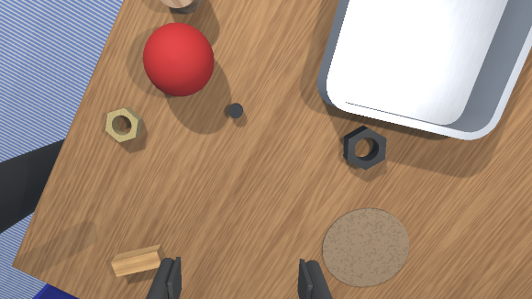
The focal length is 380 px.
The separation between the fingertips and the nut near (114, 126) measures 308mm.
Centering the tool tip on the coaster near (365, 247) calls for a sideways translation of 145mm right.
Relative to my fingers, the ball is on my left.
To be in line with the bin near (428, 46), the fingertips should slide 186mm right.
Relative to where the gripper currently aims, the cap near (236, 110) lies 5mm left and 34mm up.
